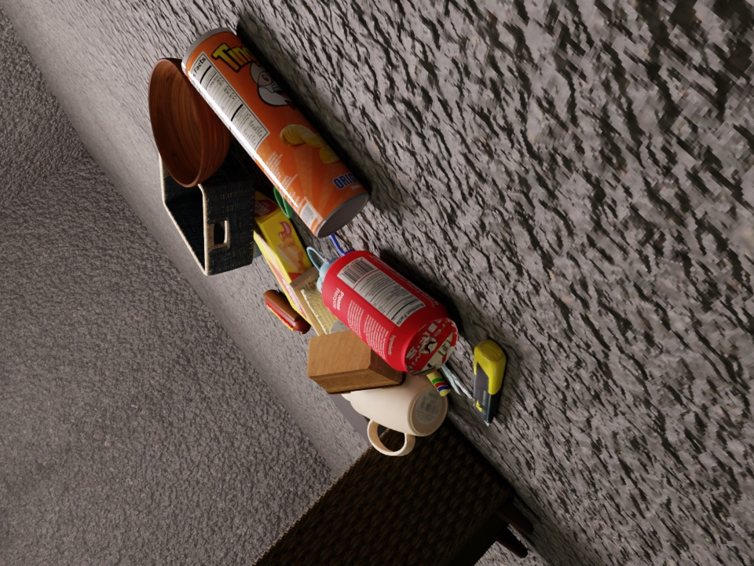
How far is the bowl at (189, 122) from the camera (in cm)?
85.0
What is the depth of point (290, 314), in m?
1.302
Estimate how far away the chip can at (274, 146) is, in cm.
67.3
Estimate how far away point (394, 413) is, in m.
0.826
